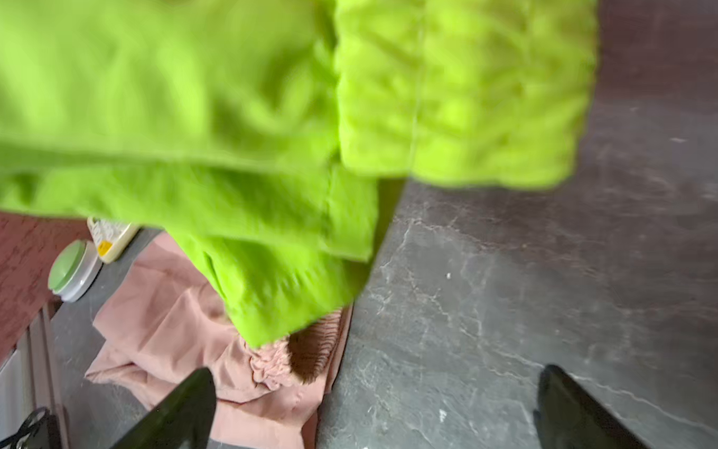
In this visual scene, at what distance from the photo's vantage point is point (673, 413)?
0.173m

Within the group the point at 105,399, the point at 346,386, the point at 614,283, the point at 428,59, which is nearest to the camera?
the point at 428,59

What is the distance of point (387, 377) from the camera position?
0.835 feet

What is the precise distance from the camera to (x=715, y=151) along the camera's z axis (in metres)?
0.195

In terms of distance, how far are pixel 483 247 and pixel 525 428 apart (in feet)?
0.329

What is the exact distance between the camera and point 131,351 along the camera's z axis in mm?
327

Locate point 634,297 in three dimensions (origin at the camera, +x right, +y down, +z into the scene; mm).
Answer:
(151, 37, 195)

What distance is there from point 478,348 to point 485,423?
0.038 metres

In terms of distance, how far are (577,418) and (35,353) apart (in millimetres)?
705

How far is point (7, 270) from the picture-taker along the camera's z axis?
0.548 meters

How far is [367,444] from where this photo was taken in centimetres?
24.7

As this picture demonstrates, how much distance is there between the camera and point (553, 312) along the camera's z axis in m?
0.213

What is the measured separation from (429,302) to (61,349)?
0.528m

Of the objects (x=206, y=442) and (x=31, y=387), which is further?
(x=31, y=387)

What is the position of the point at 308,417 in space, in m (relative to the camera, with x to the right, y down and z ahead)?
(-0.033, 0.120, 0.255)

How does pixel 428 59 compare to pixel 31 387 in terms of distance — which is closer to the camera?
pixel 428 59

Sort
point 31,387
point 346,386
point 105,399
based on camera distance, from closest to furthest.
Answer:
point 346,386
point 105,399
point 31,387

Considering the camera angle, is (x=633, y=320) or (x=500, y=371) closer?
(x=633, y=320)

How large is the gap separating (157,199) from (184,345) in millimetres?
246

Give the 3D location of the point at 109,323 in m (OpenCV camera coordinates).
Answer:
(-0.227, 0.083, 0.343)

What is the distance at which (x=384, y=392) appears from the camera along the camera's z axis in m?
0.252

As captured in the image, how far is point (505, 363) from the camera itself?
0.219 metres

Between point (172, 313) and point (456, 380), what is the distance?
0.246 meters
